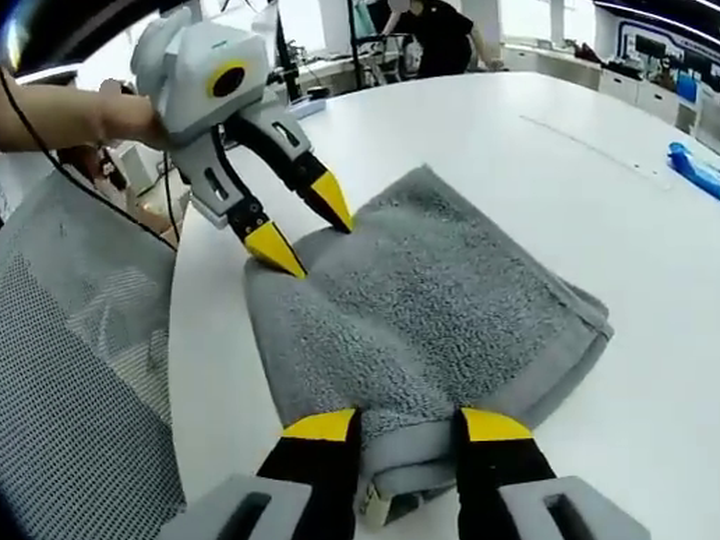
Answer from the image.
Which of these two is further from the camera: the spot at (x=398, y=483), the spot at (x=211, y=87)?
Answer:
The spot at (x=211, y=87).
How far is the towel at (x=426, y=304) from me, looking through this camera?
Answer:
0.156 m.
How far away does the spot at (x=639, y=168) sit from the point where this was shot?
Answer:
0.257 m.
In terms of distance from the camera, by what margin does the spot at (x=338, y=45) exceed the spot at (x=623, y=352)?
Answer:
3.408 m.
how far is the spot at (x=182, y=376) from the towel at (x=426, y=304) in real life
Answer:
0.186 m.
How far away does the spot at (x=437, y=515) sit from the point where this was shot?
Answer:
0.096 m.
